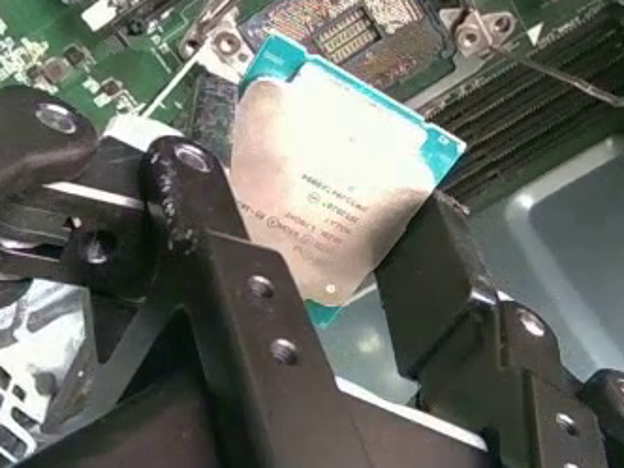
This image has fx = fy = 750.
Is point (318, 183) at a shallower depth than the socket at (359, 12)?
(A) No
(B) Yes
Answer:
B
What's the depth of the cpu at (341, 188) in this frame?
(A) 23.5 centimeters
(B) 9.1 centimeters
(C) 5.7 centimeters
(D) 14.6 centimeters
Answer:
D
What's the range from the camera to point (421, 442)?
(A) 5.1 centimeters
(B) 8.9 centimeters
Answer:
B
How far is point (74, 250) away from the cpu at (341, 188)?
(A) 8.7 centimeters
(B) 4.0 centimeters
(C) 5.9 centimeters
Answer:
C
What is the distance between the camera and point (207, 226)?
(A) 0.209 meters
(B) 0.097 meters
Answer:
B
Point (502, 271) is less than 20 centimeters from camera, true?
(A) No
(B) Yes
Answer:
A
